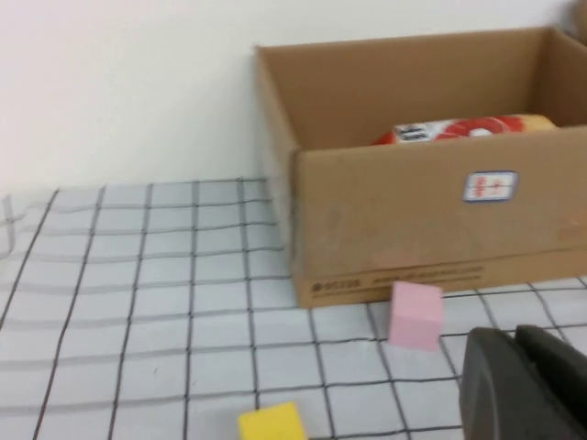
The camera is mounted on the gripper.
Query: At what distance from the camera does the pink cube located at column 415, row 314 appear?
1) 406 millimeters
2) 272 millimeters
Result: 1) 406 millimeters
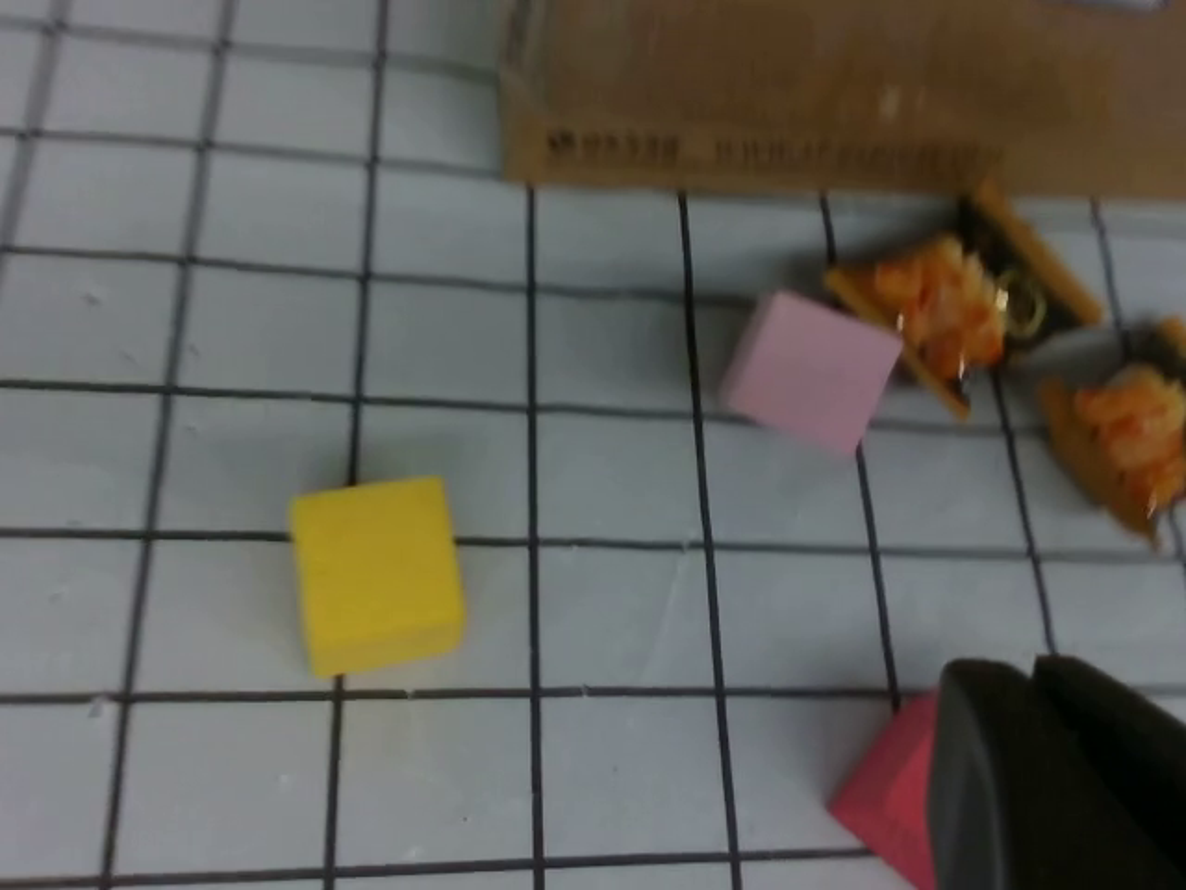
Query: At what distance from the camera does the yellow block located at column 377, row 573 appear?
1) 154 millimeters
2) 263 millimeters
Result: 2) 263 millimeters
